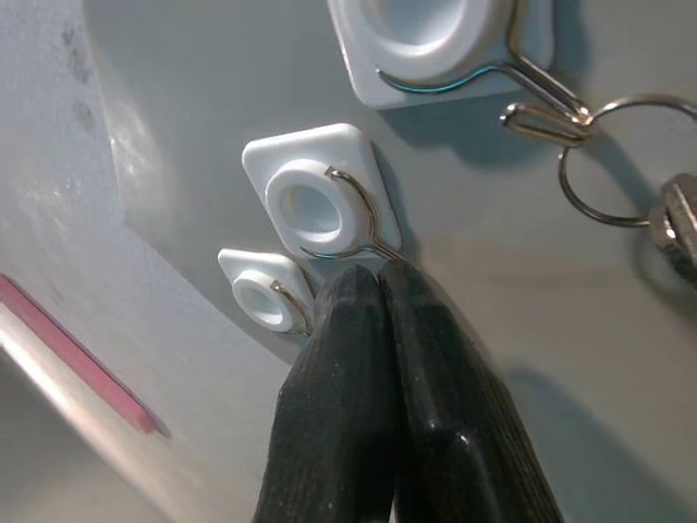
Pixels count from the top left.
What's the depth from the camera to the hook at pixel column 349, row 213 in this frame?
It's about 12.1 cm away.
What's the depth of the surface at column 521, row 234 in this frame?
It's about 10.1 cm away.
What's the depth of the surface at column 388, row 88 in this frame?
It's about 9.3 cm away.
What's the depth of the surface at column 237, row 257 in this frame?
It's about 17.6 cm away.
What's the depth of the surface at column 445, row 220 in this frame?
It's about 11.1 cm away.
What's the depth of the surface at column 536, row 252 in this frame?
It's about 10.1 cm away.
